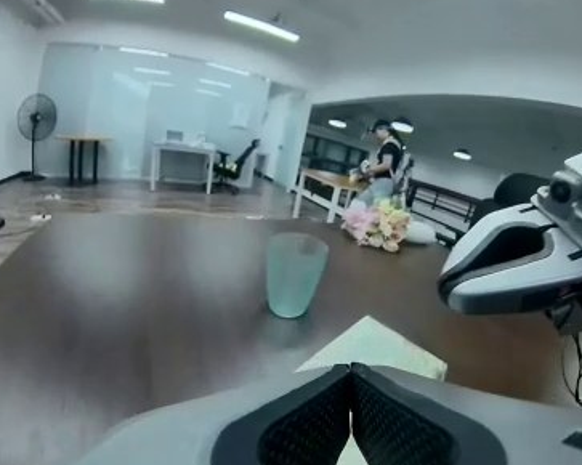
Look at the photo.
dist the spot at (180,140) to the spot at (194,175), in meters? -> 0.89 m
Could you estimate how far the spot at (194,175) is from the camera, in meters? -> 4.64 m
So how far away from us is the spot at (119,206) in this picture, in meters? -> 2.84 m
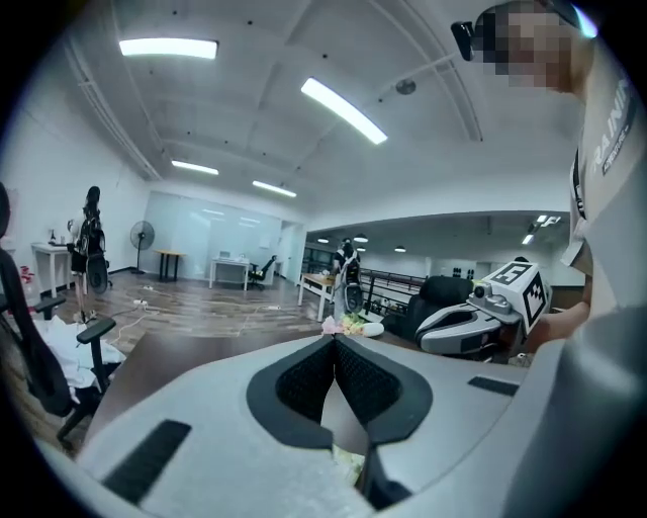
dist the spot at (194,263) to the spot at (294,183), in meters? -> 3.89 m
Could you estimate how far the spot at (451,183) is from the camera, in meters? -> 1.86 m
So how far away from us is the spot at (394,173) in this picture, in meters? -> 2.68 m
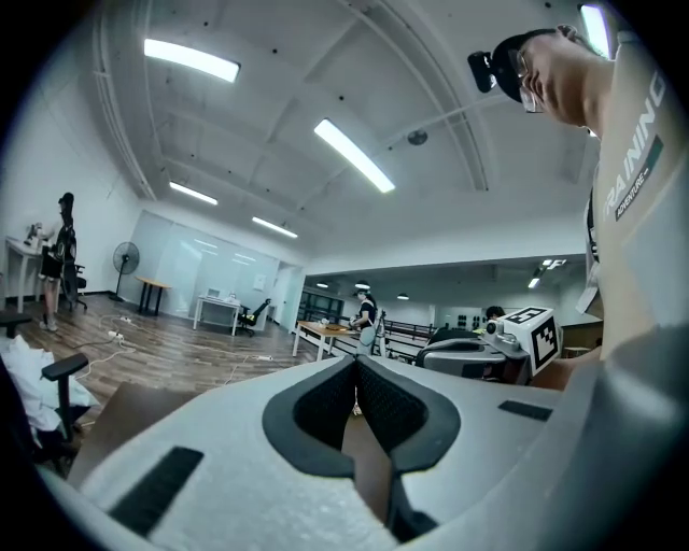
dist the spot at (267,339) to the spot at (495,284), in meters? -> 6.24 m
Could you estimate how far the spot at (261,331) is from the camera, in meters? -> 4.13 m
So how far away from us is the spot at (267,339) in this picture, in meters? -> 3.62 m
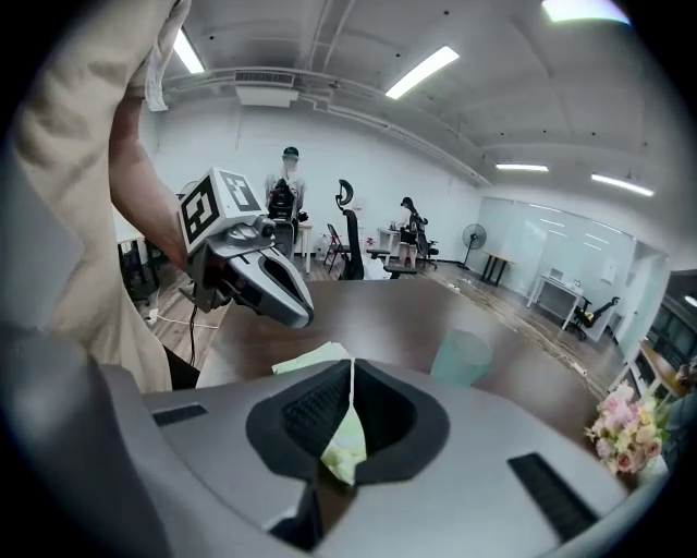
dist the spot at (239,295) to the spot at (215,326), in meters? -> 1.57 m
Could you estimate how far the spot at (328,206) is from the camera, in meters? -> 3.12 m
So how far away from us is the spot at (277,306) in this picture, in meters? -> 0.16 m
